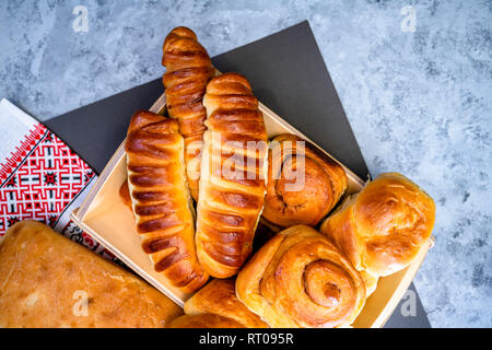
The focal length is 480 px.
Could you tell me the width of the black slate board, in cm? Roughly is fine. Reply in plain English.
29 centimeters or so.
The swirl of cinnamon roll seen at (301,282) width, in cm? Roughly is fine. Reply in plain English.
I'd put it at 9 centimeters.
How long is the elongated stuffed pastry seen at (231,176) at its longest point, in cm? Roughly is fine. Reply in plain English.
Estimated 16 centimeters.
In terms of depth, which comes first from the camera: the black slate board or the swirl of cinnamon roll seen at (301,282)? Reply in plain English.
The swirl of cinnamon roll, it seems.
